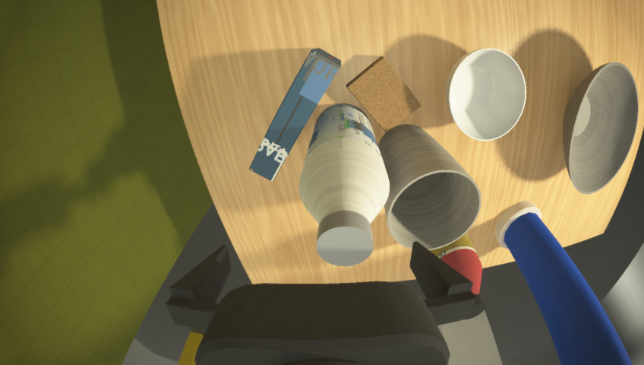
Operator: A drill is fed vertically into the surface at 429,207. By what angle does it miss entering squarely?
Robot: 87 deg
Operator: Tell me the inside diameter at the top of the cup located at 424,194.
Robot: 78 mm
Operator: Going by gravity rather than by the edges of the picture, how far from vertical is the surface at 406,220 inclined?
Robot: 2 deg
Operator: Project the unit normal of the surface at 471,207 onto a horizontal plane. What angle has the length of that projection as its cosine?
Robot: 1 deg
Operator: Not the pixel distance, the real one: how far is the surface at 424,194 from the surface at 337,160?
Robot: 156 mm
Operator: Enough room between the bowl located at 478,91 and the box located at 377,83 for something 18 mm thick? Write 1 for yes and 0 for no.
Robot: 1
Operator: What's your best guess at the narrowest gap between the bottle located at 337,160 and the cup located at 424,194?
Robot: 7 mm
